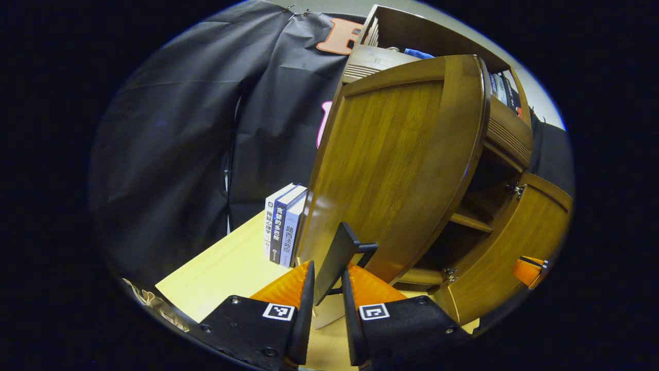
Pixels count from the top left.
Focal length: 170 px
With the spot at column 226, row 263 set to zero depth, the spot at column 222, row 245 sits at 70 mm.
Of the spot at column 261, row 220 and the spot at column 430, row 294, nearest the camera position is the spot at column 430, row 294.
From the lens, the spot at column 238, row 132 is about 560 mm away.
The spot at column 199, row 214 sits 545 mm from the camera.
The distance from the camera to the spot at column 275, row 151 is 689 mm.
